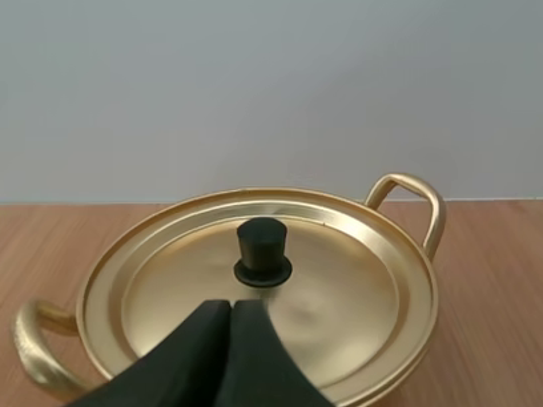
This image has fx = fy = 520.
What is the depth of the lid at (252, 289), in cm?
24.3
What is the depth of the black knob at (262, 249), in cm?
24.1
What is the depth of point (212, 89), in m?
0.40
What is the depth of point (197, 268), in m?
0.26
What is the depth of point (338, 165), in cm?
43.4
